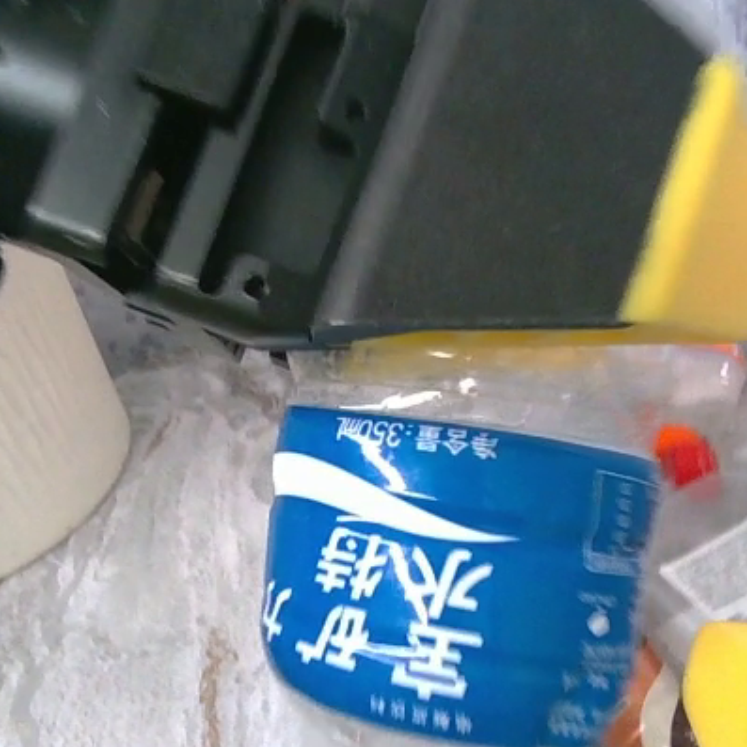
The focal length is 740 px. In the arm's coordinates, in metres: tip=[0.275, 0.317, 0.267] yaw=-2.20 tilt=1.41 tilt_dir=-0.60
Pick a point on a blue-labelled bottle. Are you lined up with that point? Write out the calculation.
Blue-labelled bottle: at (465, 586)
Where the gripper would land if lowered vertically: (351, 727)
Error right in the image ≈ 0.020 m
Error up in the image ≈ 0.012 m
Image right, in the arm's axes = (cos(yaw), sin(yaw)) = (cos(-2.20), sin(-2.20)) = (-0.589, -0.808)
Image up, in the arm's axes = (-sin(yaw), cos(yaw)) = (0.808, -0.589)
Move = error right × image right + error up × image up = 0.020 × (-0.589, -0.808) + 0.012 × (0.808, -0.589) = (-0.002, -0.023) m
New position = tip + move = (0.275, 0.317) + (-0.002, -0.023) = (0.273, 0.294) m
Distance to move = √((-0.002)² + (-0.023)²) = 0.023 m
Lined up (within 0.02 m)? 0.023 ≥ 0.02, so no
